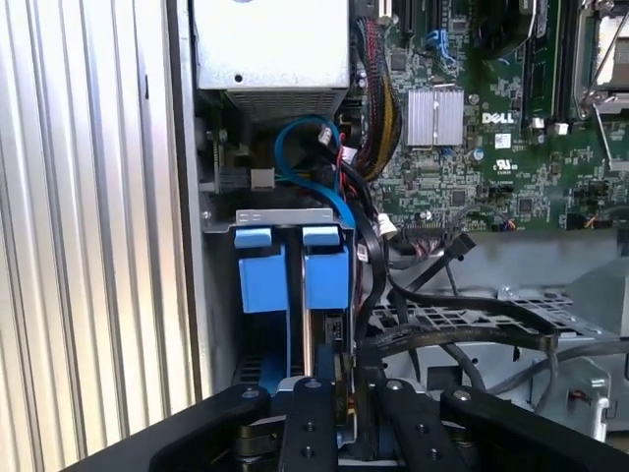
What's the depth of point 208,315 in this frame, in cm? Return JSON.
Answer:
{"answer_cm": 17.6}
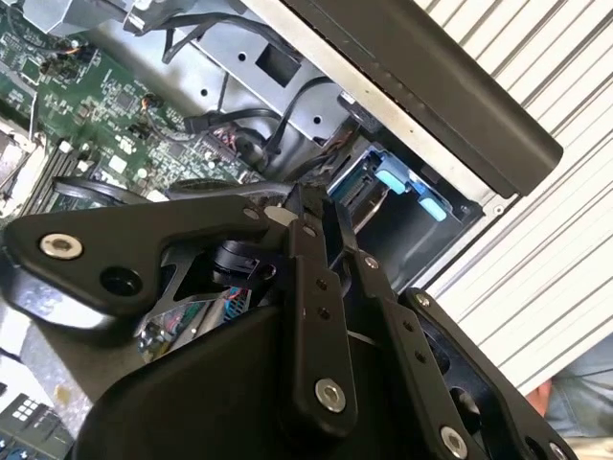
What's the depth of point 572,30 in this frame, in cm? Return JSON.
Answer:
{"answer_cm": 30.6}
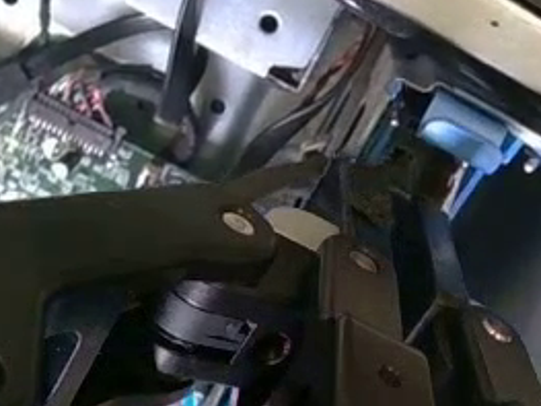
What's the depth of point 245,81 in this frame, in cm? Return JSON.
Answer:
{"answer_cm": 30.6}
